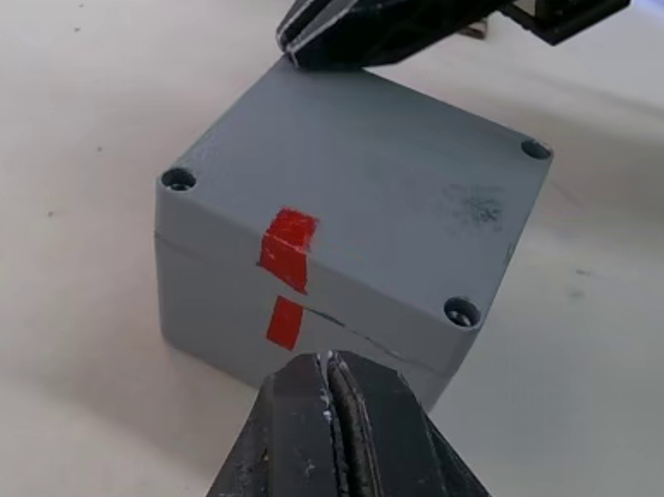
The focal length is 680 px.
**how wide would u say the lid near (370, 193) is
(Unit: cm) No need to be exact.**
7 cm

